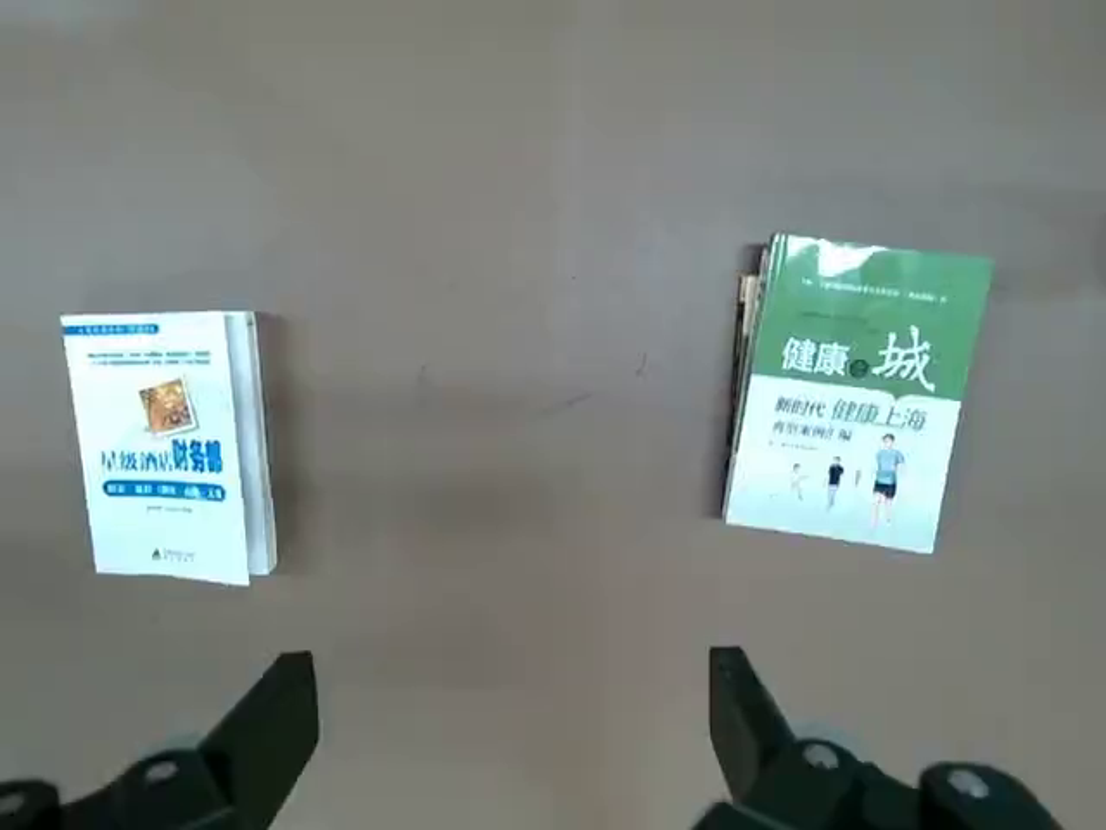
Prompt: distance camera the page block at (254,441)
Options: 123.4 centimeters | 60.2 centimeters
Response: 60.2 centimeters

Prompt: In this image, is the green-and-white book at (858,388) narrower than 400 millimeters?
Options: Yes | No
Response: Yes

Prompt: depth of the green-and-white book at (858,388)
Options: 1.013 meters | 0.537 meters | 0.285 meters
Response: 0.537 meters

